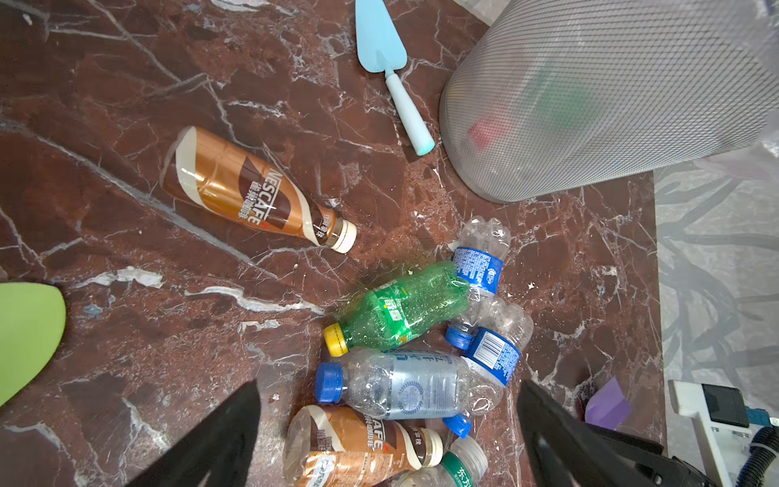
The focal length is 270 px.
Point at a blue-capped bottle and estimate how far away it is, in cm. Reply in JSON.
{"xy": [485, 237], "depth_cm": 34.8}
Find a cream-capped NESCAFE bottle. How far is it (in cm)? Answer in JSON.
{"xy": [212, 175], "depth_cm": 21.1}
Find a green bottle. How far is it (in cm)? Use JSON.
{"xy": [399, 310], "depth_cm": 27.2}
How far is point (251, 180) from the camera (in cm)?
22.5
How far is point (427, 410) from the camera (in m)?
0.271
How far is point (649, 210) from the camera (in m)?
0.626
